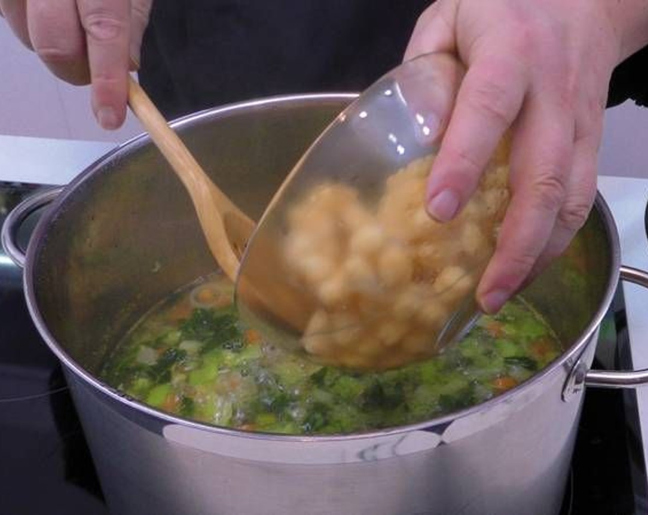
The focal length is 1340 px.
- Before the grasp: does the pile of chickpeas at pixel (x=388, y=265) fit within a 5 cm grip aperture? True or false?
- False
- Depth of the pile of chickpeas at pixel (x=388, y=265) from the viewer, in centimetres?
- 54.1 cm
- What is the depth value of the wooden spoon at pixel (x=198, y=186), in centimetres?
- 64.7 cm
